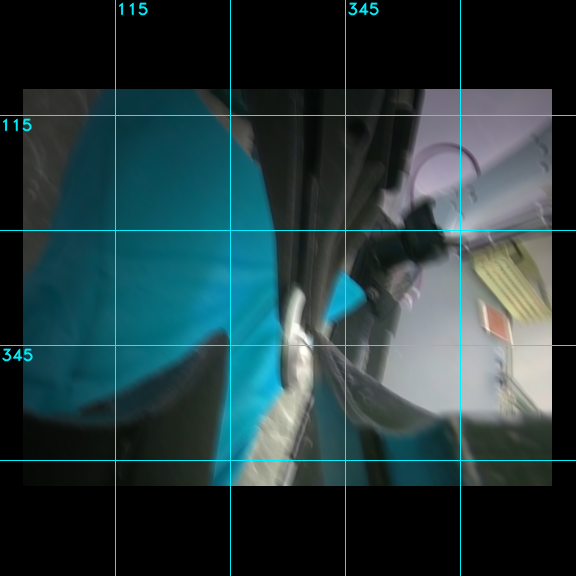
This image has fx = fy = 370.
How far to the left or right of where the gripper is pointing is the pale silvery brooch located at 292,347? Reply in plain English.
0.9 centimeters right.
